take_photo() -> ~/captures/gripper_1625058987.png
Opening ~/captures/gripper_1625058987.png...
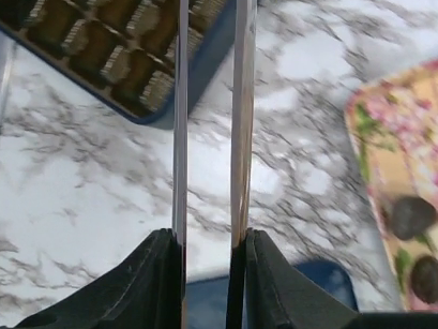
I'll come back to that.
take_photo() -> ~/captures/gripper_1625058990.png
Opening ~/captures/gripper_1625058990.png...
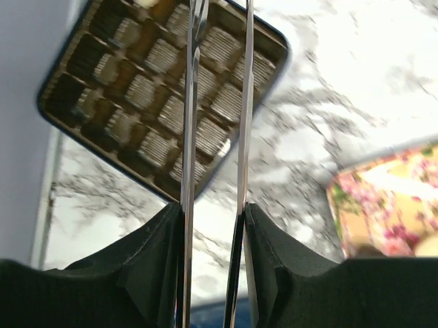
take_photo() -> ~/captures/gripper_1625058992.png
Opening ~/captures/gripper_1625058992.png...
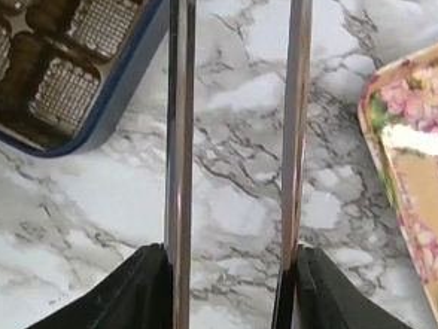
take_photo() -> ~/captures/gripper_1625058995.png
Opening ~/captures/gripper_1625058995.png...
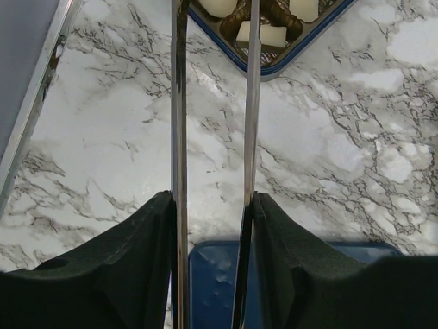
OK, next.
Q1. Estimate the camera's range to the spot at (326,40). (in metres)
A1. 0.259 m

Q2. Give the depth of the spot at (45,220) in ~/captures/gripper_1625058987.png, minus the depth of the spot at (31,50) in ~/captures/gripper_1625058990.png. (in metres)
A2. 0.067 m

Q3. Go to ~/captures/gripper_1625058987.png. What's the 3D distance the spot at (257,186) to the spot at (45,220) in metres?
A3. 0.200 m

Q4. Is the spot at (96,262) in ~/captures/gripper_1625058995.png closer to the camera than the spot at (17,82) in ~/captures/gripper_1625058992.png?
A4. yes

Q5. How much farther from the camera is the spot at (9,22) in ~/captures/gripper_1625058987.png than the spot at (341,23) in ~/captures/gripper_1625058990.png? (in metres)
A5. 0.047 m

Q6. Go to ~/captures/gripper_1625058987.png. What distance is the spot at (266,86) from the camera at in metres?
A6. 0.345 m

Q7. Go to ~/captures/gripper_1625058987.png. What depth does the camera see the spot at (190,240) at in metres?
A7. 0.358 m

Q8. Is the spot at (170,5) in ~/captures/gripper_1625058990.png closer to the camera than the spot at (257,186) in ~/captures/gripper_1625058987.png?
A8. yes

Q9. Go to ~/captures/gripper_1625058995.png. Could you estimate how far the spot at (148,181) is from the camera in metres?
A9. 0.294 m

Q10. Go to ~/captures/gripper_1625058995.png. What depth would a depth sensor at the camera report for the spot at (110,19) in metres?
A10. 0.277 m

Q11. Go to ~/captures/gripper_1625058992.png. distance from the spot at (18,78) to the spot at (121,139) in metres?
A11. 0.059 m

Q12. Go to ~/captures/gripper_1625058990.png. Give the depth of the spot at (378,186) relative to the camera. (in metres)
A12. 0.304 m

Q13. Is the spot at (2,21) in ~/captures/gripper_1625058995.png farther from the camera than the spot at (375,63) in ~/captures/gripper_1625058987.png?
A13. no

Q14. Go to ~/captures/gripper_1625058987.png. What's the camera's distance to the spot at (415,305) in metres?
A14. 0.314 m

